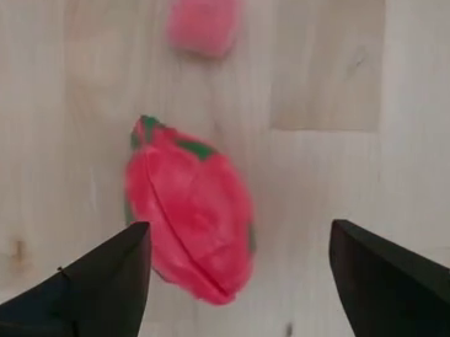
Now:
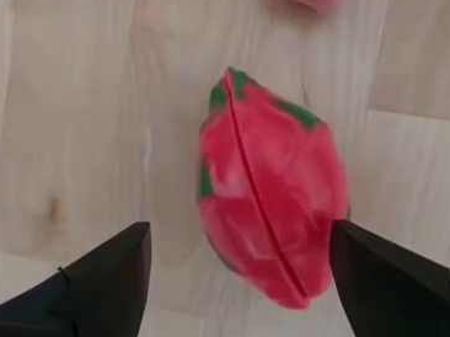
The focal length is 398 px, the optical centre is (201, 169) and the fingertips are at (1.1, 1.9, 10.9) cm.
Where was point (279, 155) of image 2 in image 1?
[184, 185]
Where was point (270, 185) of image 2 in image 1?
[177, 211]
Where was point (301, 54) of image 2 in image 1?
[209, 90]
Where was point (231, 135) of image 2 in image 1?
[144, 174]
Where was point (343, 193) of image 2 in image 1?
[243, 207]
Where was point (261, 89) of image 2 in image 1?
[168, 130]
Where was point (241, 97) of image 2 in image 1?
[151, 141]
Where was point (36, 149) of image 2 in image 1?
out of view
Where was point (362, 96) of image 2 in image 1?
[263, 120]
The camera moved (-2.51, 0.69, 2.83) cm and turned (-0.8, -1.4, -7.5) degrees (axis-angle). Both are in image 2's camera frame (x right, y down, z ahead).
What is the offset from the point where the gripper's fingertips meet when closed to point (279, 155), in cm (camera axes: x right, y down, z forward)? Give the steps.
Same point in image 1: (184, 185)
Lens distortion: small
With the camera's turn undone = (184, 185) rotated by (0.8, 1.4, 7.5) degrees = (192, 178)
Shift in x = 192 − 279 = -87 px
Pixels from centre = 192 − 201 = -9 px
Depth = (focal length × move right − pixels from centre × move ahead) ÷ shift = (398 × (-2.51) − (-9) × 2.83) ÷ (-87) = (-998.98 − (-25.47)) ÷ (-87) = -973.51 ÷ (-87) = 11.2 cm
Right of the camera = (x − centre x) × depth ÷ focal length = (279 − 201) × 11.2 ÷ 398 = 2.2 cm
Down from the camera = (y − centre y) × depth ÷ focal length = (155 − 169) × 11.2 ÷ 398 = -0.4 cm
Offset = (right, down, depth) − fingertips = (2.2, -0.4, 11.2) − (1.1, 1.9, 10.9) = (1.1, -2.3, 0.3) cm
If I closed now, would that point be between the fingertips? no
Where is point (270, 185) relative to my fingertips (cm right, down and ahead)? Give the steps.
Same point in image 1: (177, 211)
Lens distortion: small
With the camera's turn undone = (177, 211) rotated by (0.8, 1.4, 7.5) degrees = (182, 203)
Shift in x = 182 − 270 = -88 px
Pixels from centre = 182 − 201 = -19 px
Depth = (focal length × move right − pixels from centre × move ahead) ÷ shift = (398 × (-2.51) − (-19) × 2.83) ÷ (-88) = (-998.98 − (-53.77)) ÷ (-88) = -945.21 ÷ (-88) = 10.7 cm
Right of the camera = (x − centre x) × depth ÷ focal length = (270 − 201) × 10.7 ÷ 398 = 1.9 cm
Down from the camera = (y − centre y) × depth ÷ focal length = (185 − 169) × 10.7 ÷ 398 = 0.4 cm
Offset = (right, down, depth) − fingertips = (1.9, 0.4, 10.7) − (1.1, 1.9, 10.9) = (0.8, -1.5, -0.2) cm
If I closed now, would that point be between the fingertips? maybe
